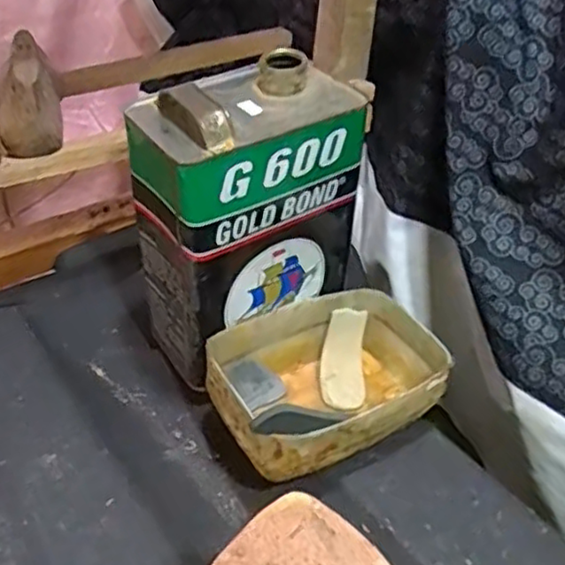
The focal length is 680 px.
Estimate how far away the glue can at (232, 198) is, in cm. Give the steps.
Opposite edges: (204, 77), (201, 390)
True size ≈ 26.4 cm
Apparent size = √((204 - 201)² + (390 - 77)²) = 313 px
Depth = focal length × true size / apparent size = 680 × 26.4 / 313 = 57.4 cm
